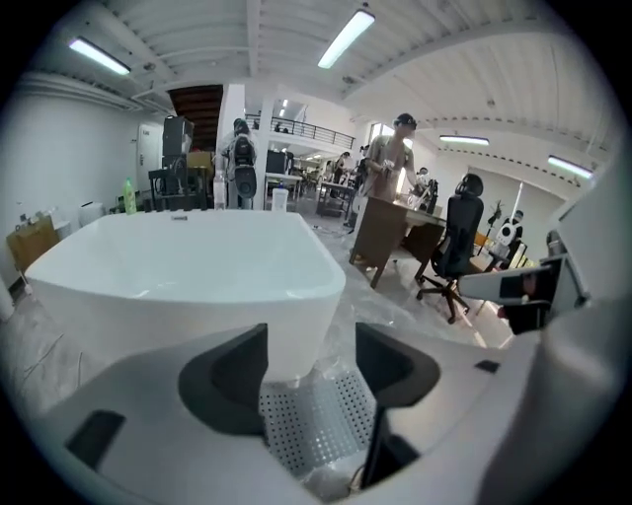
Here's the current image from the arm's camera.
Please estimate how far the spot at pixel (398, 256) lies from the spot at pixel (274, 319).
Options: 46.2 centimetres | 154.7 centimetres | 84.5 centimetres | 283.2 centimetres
154.7 centimetres
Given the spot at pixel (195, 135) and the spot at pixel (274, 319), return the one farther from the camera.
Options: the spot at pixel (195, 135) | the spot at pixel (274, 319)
the spot at pixel (195, 135)
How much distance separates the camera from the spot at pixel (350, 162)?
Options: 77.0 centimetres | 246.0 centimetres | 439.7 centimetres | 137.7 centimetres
439.7 centimetres
